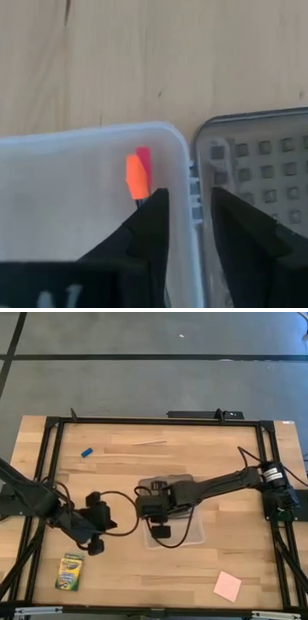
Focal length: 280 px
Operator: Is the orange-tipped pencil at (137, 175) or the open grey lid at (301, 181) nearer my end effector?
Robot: orange-tipped pencil
